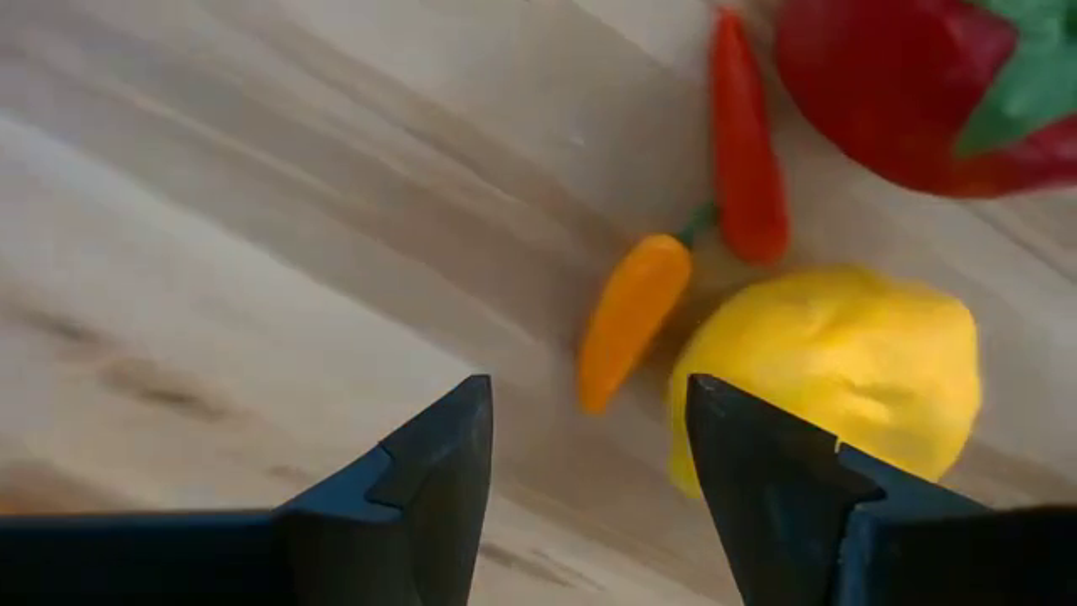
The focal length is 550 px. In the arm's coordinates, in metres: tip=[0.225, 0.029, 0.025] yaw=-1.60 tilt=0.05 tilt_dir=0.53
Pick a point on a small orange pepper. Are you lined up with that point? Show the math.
Small orange pepper: at (626, 317)
Where the gripper would land: (594, 342)
Gap right in the picture: about 0.008 m
Gap up in the picture: about 0.007 m
Picture right, in the arm's axes = (cos(yaw), sin(yaw)) = (cos(-1.60), sin(-1.60)) = (-0.029, -1.000)
Picture up, in the arm's axes = (-sin(yaw), cos(yaw)) = (1.000, -0.029)
Move = gap right * picture right + gap up * picture up = 0.008 * (-0.029, -1.000) + 0.007 * (1.000, -0.029) = (0.007, -0.008) m
Target = tip + move = (0.225, 0.029) + (0.007, -0.008) = (0.232, 0.021) m
Length of the move = sqrt(0.007^2 + (-0.008)^2) = 0.011 m
Lined up (within 0.02 m)? 0.011 < 0.02, so yes
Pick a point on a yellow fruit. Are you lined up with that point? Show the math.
Yellow fruit: at (850, 374)
Where the gripper would land: (594, 342)
Gap right in the picture: about 0.051 m
Gap up in the picture: about 0.003 m
Picture right, in the arm's axes = (cos(yaw), sin(yaw)) = (cos(-1.60), sin(-1.60)) = (-0.029, -1.000)
Picture up, in the arm's axes = (-sin(yaw), cos(yaw)) = (1.000, -0.029)
Move = gap right * picture right + gap up * picture up = 0.051 * (-0.029, -1.000) + 0.003 * (1.000, -0.029) = (0.002, -0.051) m
Target = tip + move = (0.225, 0.029) + (0.002, -0.051) = (0.227, -0.022) m
Length of the move = sqrt(0.002^2 + (-0.051)^2) = 0.051 m
Lined up (within 0.02 m)? 0.051 >= 0.02, so no
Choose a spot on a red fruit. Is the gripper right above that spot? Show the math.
Red fruit: at (917, 76)
Where the gripper would land: (594, 342)
Gap right in the picture: about 0.044 m
Gap up in the picture: about 0.059 m
Picture right, in the arm's axes = (cos(yaw), sin(yaw)) = (cos(-1.60), sin(-1.60)) = (-0.029, -1.000)
Picture up, in the arm's axes = (-sin(yaw), cos(yaw)) = (1.000, -0.029)
Move = gap right * picture right + gap up * picture up = 0.044 * (-0.029, -1.000) + 0.059 * (1.000, -0.029) = (0.058, -0.046) m
Target = tip + move = (0.225, 0.029) + (0.058, -0.046) = (0.283, -0.017) m
Length of the move = sqrt(0.058^2 + (-0.046)^2) = 0.074 m
Lined up (within 0.02 m)? 0.074 >= 0.02, so no
